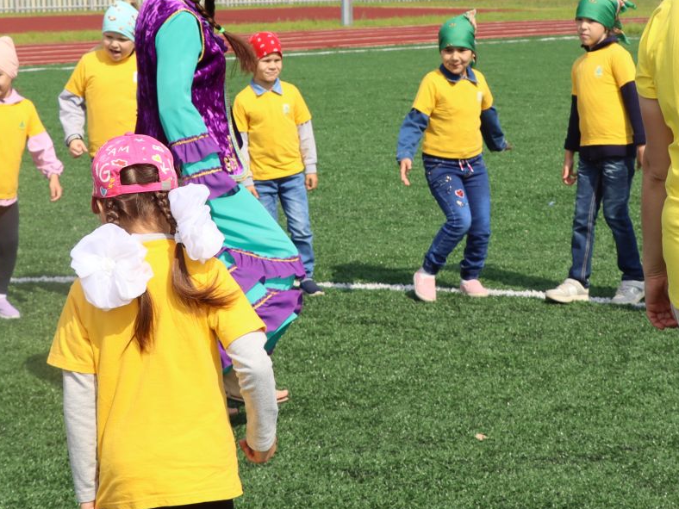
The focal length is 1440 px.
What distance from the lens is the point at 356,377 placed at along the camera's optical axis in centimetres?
706

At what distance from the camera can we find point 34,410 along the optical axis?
263 inches

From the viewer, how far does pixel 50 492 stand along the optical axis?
5602 mm

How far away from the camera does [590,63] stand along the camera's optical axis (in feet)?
27.7

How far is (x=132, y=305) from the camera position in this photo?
331 cm

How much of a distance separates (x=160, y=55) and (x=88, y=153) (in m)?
4.31

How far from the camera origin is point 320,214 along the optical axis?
12001 mm

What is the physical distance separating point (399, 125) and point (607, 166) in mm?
9805

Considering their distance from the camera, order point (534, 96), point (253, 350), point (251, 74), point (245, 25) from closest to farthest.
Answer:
point (253, 350)
point (251, 74)
point (534, 96)
point (245, 25)

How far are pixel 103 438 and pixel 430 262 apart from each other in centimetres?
561

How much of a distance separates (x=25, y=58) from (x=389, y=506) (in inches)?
1052

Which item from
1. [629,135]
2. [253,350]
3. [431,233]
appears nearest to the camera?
[253,350]

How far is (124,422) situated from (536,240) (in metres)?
7.62

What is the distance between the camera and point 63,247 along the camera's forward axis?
10.9 m

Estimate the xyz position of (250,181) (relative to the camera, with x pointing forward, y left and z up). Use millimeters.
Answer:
(5750, 352, 292)

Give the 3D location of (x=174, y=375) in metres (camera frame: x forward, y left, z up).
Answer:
(3.32, 0.37, -0.27)

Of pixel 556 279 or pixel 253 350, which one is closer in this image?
pixel 253 350

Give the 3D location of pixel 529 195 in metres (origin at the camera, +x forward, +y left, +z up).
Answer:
(12.77, -1.69, 0.53)

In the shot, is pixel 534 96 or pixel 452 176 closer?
pixel 452 176

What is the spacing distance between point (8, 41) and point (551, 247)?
4.10 meters

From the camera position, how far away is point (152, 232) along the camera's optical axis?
336cm

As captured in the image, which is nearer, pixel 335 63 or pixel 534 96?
pixel 534 96

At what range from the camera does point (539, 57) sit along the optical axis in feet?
96.2
